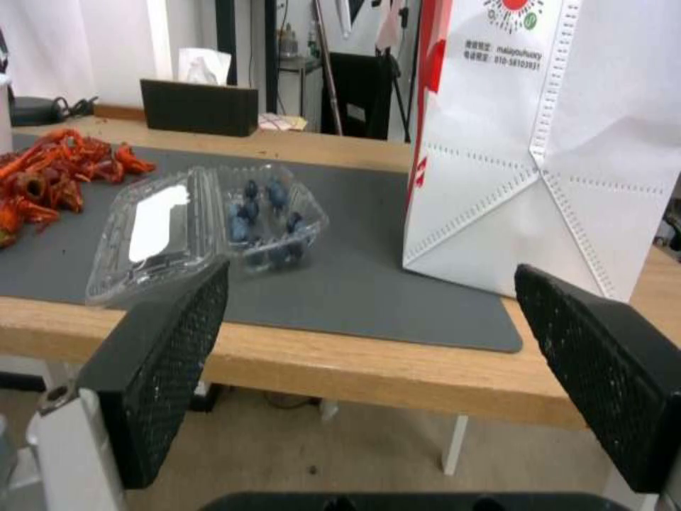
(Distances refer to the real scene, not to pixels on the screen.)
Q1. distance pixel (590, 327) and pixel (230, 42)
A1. 1036 millimeters

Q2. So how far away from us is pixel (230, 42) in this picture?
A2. 938 millimeters

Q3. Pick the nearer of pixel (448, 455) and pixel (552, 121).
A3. pixel (552, 121)

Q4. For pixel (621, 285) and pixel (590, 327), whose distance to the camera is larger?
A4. pixel (621, 285)

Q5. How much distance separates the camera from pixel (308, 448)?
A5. 1103 millimeters

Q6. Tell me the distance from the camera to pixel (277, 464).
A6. 1055 millimeters

